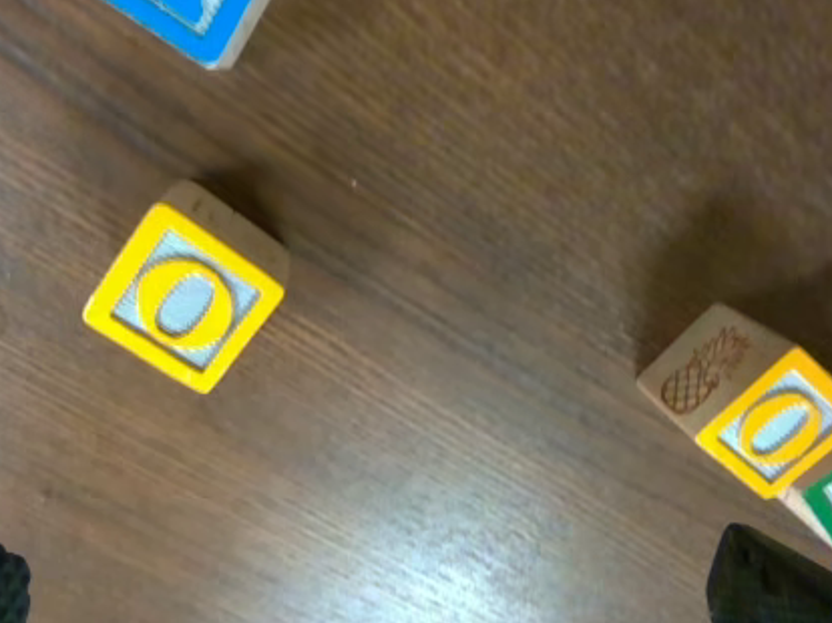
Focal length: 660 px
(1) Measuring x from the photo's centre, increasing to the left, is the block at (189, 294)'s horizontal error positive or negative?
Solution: positive
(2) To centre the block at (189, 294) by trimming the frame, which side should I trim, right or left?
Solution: right
